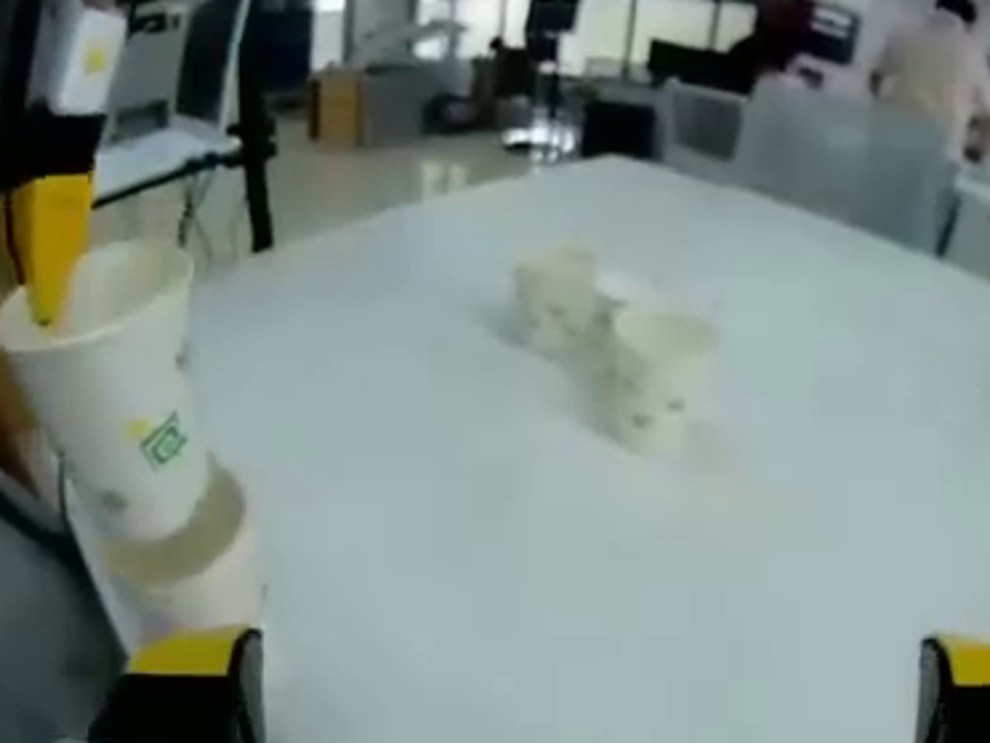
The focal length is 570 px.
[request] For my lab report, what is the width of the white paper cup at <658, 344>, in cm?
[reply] 6.5 centimeters, roughly.
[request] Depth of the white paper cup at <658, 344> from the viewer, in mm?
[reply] Roughly 353 millimeters.
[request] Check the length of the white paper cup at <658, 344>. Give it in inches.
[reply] 3.8 inches or so.
